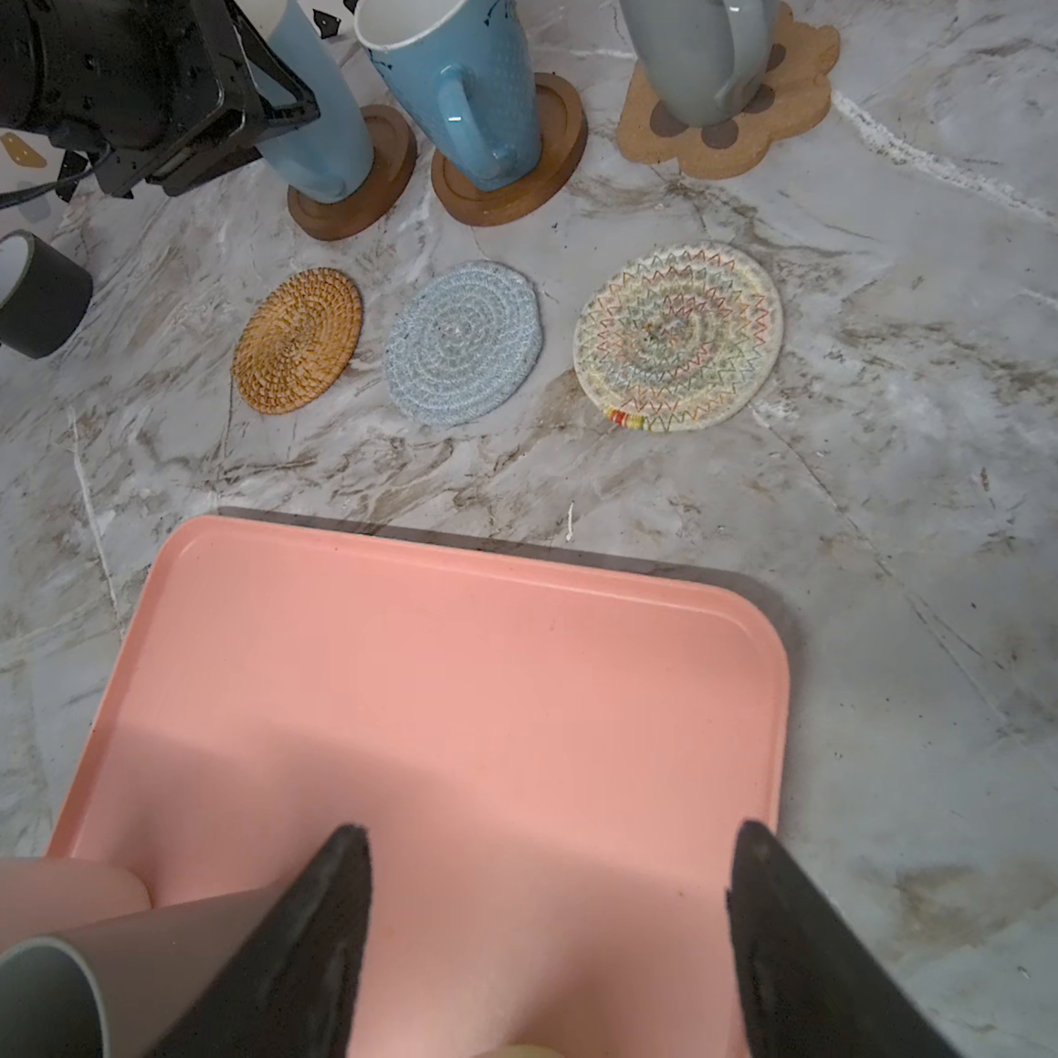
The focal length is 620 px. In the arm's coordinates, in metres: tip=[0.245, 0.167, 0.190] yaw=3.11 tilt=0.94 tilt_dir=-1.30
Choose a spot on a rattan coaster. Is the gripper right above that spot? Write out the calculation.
Rattan coaster: pixel (303, 329)
Spot straight below the gripper: (711, 816)
Offset right in the image ≈ -0.243 m
Offset up in the image ≈ 0.284 m
Image right, in the arm's axes = (cos(yaw), sin(yaw)) = (cos(3.11), sin(3.11)) = (-1.000, 0.032)
Image up, in the arm's axes = (-sin(yaw), cos(yaw)) = (-0.032, -1.000)
Move = offset right * image right + offset up * image up = -0.243 * (-1.000, 0.032) + 0.284 * (-0.032, -1.000) = (0.234, -0.292) m
Goal = tip + move = (0.245, 0.167) + (0.234, -0.292) = (0.479, -0.125) m
Length of the move = sqrt(0.234^2 + (-0.292)^2) = 0.374 m
Lined up (within 0.02 m)? 0.374 >= 0.02, so no
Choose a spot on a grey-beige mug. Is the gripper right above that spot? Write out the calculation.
Grey-beige mug: pixel (699, 10)
Spot straight below the gripper: (711, 816)
Offset right in the image ≈ 0.042 m
Offset up in the image ≈ 0.314 m
Image right, in the arm's axes = (cos(yaw), sin(yaw)) = (cos(3.11), sin(3.11)) = (-1.000, 0.032)
Image up, in the arm's axes = (-sin(yaw), cos(yaw)) = (-0.032, -1.000)
Move = offset right * image right + offset up * image up = 0.042 * (-1.000, 0.032) + 0.314 * (-0.032, -1.000) = (-0.052, -0.313) m
Goal = tip + move = (0.245, 0.167) + (-0.052, -0.313) = (0.193, -0.146) m
Length of the move = sqrt((-0.052)^2 + (-0.313)^2) = 0.317 m
Lined up (within 0.02 m)? 0.317 >= 0.02, so no
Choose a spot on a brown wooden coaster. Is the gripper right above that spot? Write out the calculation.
Brown wooden coaster: pixel (480, 207)
Spot straight below the gripper: (711, 816)
Offset right in the image ≈ -0.107 m
Offset up in the image ≈ 0.331 m
Image right, in the arm's axes = (cos(yaw), sin(yaw)) = (cos(3.11), sin(3.11)) = (-1.000, 0.032)
Image up, in the arm's axes = (-sin(yaw), cos(yaw)) = (-0.032, -1.000)
Move = offset right * image right + offset up * image up = -0.107 * (-1.000, 0.032) + 0.331 * (-0.032, -1.000) = (0.096, -0.334) m
Goal = tip + move = (0.245, 0.167) + (0.096, -0.334) = (0.341, -0.167) m
Length of the move = sqrt(0.096^2 + (-0.334)^2) = 0.348 m
Lined up (within 0.02 m)? 0.348 >= 0.02, so no
